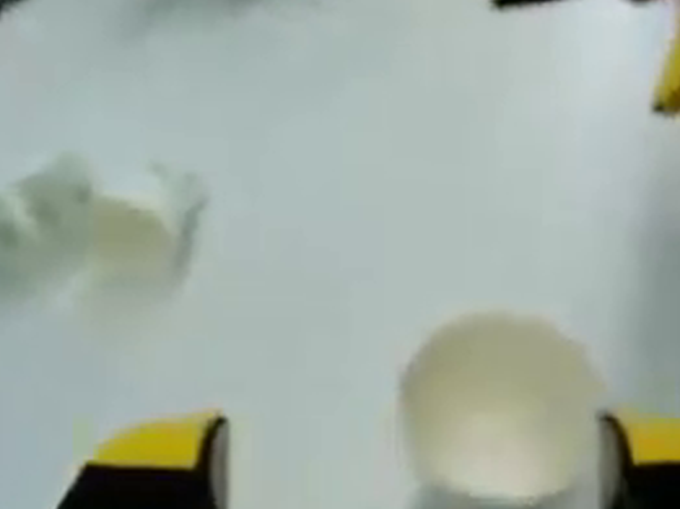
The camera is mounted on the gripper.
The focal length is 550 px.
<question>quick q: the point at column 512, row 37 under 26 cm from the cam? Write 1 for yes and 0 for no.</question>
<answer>0</answer>
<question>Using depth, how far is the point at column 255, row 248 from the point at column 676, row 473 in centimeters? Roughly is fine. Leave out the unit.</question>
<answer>32</answer>
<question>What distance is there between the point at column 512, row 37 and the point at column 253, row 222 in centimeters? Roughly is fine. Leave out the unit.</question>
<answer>34</answer>
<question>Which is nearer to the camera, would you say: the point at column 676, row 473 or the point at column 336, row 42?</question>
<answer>point at column 676, row 473</answer>
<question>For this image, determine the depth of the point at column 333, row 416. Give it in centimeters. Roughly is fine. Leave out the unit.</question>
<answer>29</answer>
